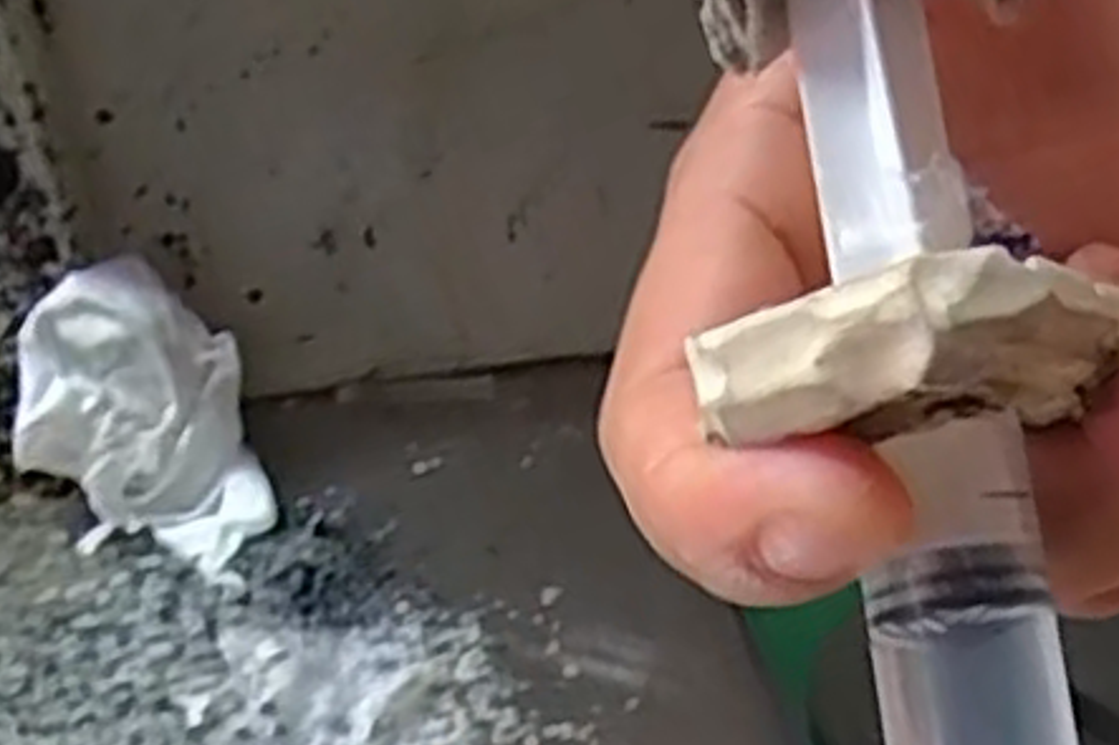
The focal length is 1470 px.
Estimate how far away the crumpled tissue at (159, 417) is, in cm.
37.9
